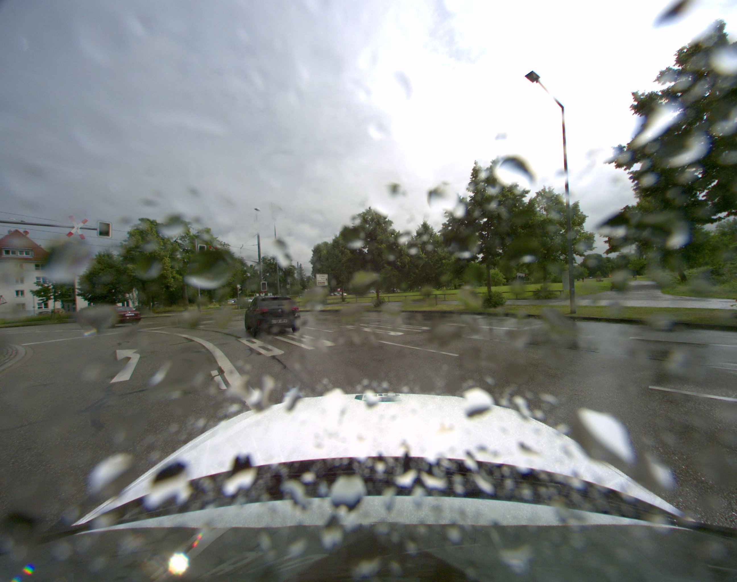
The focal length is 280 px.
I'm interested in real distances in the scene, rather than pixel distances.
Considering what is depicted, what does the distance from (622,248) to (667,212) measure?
5.99ft

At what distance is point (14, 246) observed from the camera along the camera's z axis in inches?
2247

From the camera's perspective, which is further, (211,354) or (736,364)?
(211,354)

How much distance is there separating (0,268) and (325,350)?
283 ft

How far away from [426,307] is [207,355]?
1628 cm

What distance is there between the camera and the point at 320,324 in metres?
10.7

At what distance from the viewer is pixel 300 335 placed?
10.3 m

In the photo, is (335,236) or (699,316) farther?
(335,236)

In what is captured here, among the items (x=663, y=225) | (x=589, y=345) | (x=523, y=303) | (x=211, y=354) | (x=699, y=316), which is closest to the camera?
(x=589, y=345)

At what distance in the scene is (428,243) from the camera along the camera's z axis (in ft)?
95.4

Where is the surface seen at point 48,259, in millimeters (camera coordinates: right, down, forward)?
(-69347, -6192, 58856)

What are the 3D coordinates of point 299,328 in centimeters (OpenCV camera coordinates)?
(-279, 146, 1037)

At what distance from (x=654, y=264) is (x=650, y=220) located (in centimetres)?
3273

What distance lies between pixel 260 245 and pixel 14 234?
7054 cm

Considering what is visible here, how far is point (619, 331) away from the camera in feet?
27.6

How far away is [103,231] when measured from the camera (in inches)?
667

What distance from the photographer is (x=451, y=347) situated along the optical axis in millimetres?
7012

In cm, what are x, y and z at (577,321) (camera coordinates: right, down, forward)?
(847, 130, 1145)

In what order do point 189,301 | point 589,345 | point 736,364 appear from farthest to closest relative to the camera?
point 189,301 → point 589,345 → point 736,364

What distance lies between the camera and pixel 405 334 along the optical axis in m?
9.49

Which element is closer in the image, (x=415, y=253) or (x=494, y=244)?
(x=494, y=244)

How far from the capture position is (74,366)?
687 cm

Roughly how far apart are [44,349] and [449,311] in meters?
18.1
